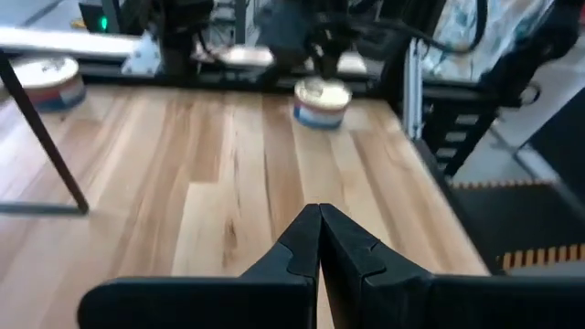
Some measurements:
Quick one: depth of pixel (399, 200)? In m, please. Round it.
0.37m
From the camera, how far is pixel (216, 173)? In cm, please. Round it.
36cm
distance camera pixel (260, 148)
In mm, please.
407mm
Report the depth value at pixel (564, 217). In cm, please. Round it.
156cm
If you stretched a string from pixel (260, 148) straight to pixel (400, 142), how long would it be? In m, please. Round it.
0.22m
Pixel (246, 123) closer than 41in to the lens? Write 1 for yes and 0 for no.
1
